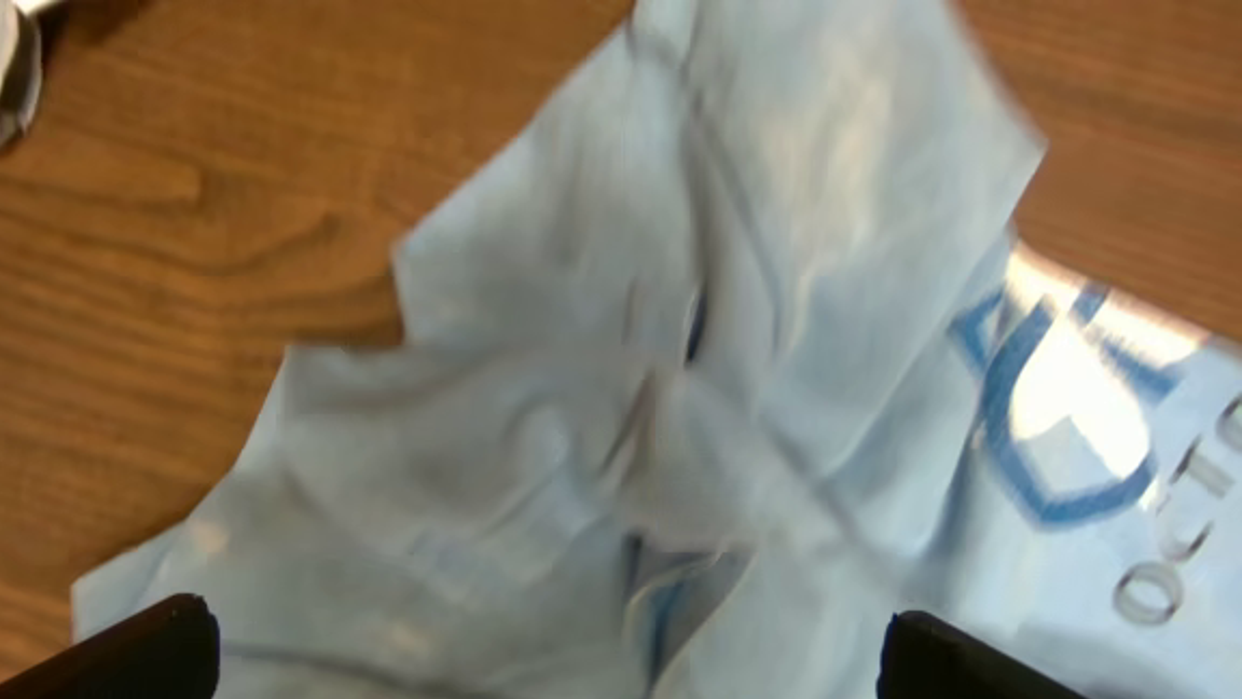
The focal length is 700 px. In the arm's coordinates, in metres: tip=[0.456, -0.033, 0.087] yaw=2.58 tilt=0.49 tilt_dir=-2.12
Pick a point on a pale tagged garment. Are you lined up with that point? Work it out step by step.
Pale tagged garment: at (559, 546)
Spot straight below the gripper: (553, 530)
Error right in the picture ≈ 0.002 m
Error up in the picture ≈ -0.005 m
Picture right, in the arm's axes = (cos(yaw), sin(yaw)) = (cos(2.58), sin(2.58)) = (-0.846, 0.533)
Picture up, in the arm's axes = (-sin(yaw), cos(yaw)) = (-0.533, -0.846)
Move = error right × picture right + error up × picture up = 0.002 × (-0.846, 0.533) + (-0.005) × (-0.533, -0.846) = (0.001, 0.005) m
Target = tip + move = (0.456, -0.033) + (0.001, 0.005) = (0.457, -0.028) m
Distance to move = √(0.001² + 0.005²) = 0.005 m
Lined up (within 0.02 m)? 0.005 < 0.02, so yes
